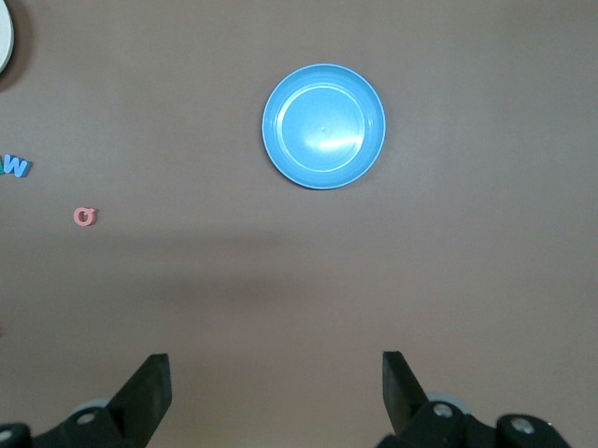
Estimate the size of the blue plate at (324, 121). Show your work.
Real size ≈ 19.7 cm
Opposite edges: (279, 170), (367, 82)
Size in pixels = sqrt((367 - 279)^2 + (170 - 82)^2) = 124 px
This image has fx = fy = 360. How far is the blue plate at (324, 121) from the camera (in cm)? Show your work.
Depth = focal length * real size / size in pixels = 360 * 19.7 / 124 = 57.2 cm
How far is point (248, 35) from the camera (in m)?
0.585
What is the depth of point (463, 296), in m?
0.624
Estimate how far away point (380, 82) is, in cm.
58.7
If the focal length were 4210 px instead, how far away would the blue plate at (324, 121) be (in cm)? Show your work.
Depth = focal length * real size / size in pixels = 4210 * 19.7 / 124 = 668.8 cm
